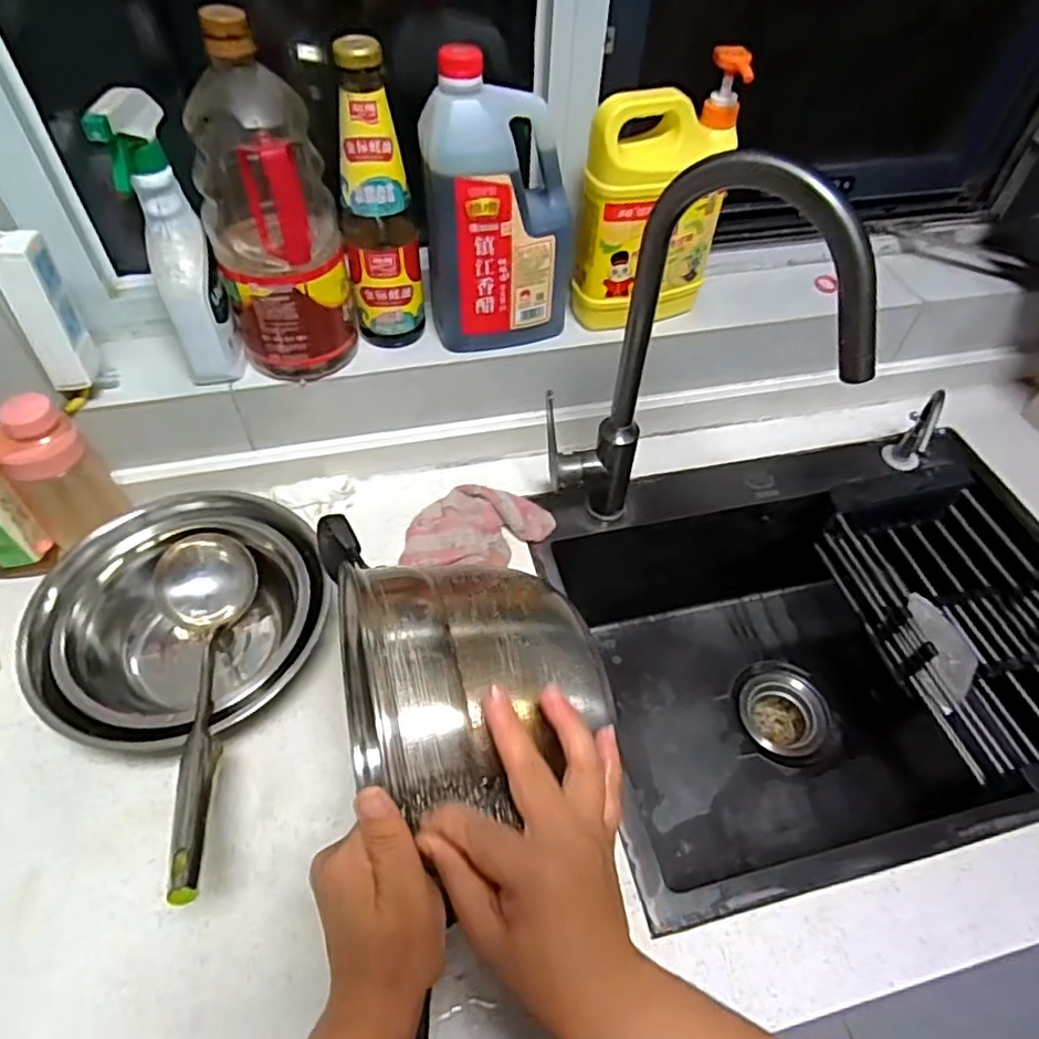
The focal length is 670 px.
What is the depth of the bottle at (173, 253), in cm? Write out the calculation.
Opposite edges: (107, 88), (238, 380)
True size ~ 28.5 cm
Apparent size = sqrt((238 - 107)**2 + (380 - 88)**2) = 320 px
Distance = focal length * true size / apparent size = 670 * 28.5 / 320 = 59.7 cm
